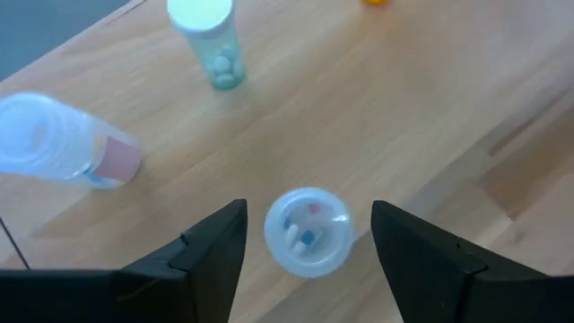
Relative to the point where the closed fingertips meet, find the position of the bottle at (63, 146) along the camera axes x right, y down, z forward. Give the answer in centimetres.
-9.6, -2.6, 0.0
